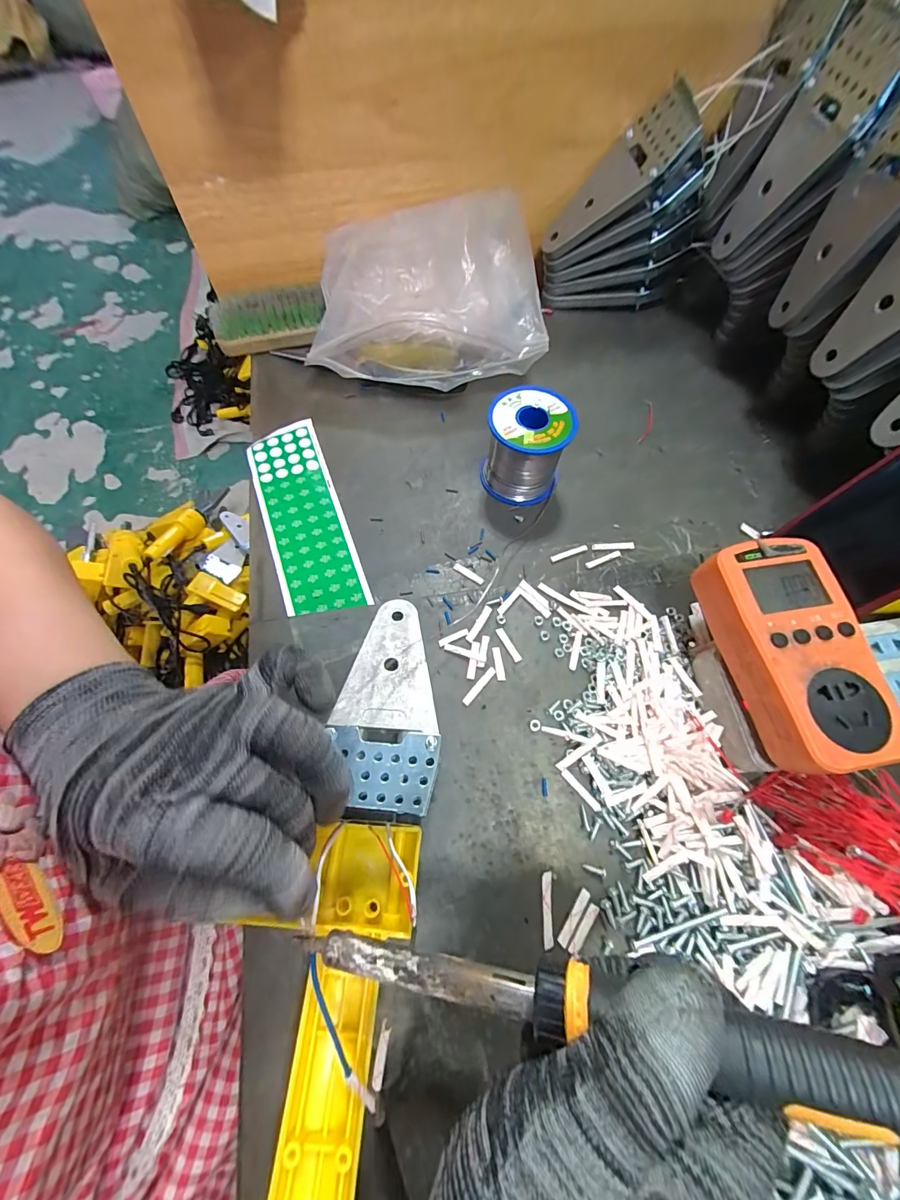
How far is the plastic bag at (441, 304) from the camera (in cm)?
38.4
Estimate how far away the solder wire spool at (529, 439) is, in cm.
33.8
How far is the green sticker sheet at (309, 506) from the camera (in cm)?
34.0
